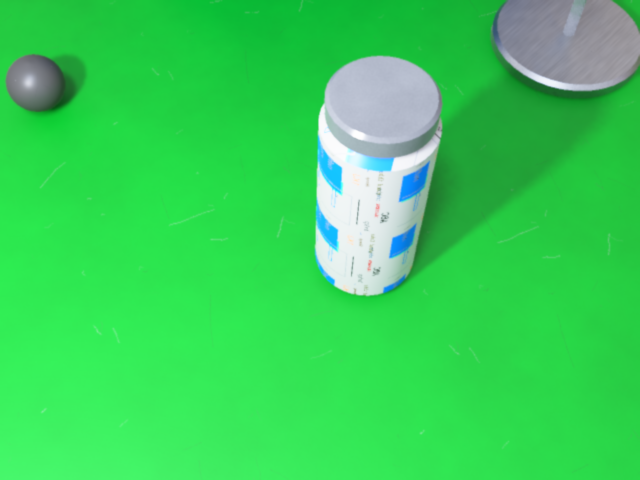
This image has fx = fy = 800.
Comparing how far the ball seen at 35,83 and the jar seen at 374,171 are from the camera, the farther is the ball.
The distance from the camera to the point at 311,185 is 54.6 centimetres.
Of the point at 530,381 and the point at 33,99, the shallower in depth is the point at 530,381.
